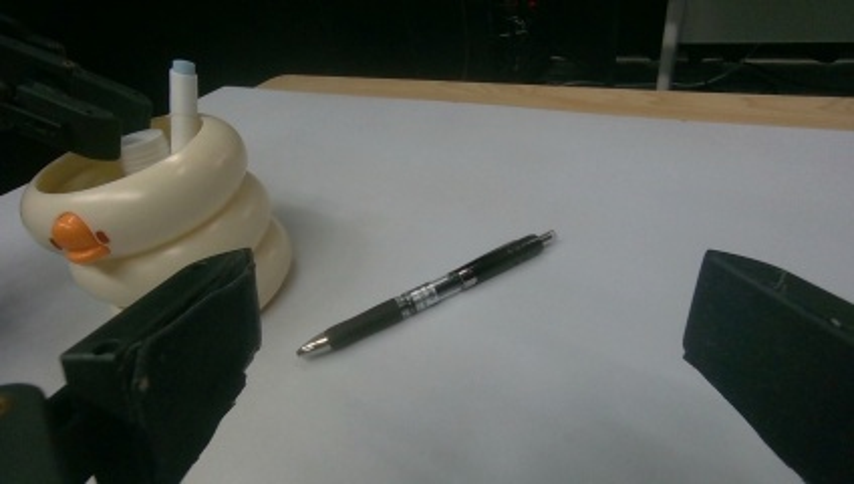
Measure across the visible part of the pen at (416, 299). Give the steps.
True size: about 14.9 cm
Opposite edges: (300, 355), (554, 234)
Apparent size = sqrt((554 - 300)^2 + (355 - 234)^2) = 281 px
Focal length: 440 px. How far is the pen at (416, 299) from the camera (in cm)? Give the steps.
Distance = focal length * true size / apparent size = 440 * 14.9 / 281 = 23.3 cm
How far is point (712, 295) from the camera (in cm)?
8.1
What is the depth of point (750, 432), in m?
0.154
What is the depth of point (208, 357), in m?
0.067
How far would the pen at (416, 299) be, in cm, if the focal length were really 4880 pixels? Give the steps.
Distance = focal length * true size / apparent size = 4880 * 14.9 / 281 = 258.8 cm
